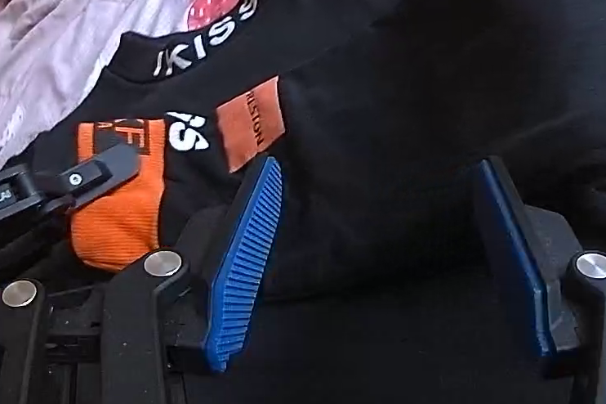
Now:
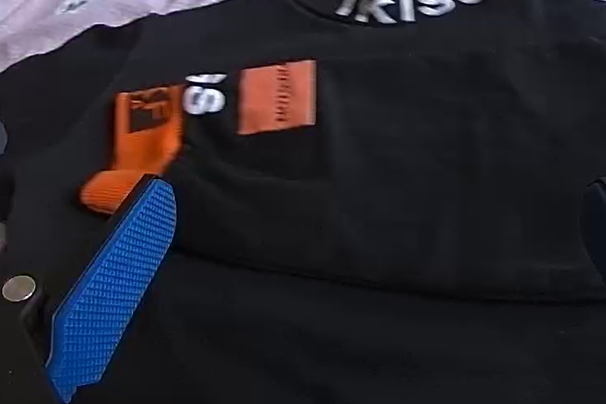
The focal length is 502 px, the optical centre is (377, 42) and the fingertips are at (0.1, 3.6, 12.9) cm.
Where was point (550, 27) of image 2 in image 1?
[319, 6]
